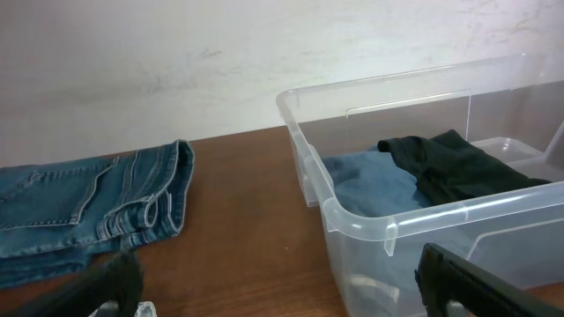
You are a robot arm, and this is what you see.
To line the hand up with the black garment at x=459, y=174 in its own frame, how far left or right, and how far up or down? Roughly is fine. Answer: Right 20 centimeters / down 9 centimeters
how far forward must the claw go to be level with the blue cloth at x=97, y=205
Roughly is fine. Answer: Around 23 centimeters
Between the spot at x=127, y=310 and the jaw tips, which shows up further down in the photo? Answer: The spot at x=127, y=310
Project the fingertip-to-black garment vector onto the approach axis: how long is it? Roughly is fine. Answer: Around 21 centimeters
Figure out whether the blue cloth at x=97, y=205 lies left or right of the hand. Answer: Left
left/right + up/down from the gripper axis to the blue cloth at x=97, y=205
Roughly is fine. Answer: Left 24 centimeters / down 14 centimeters
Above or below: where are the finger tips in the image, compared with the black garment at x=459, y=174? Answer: Below
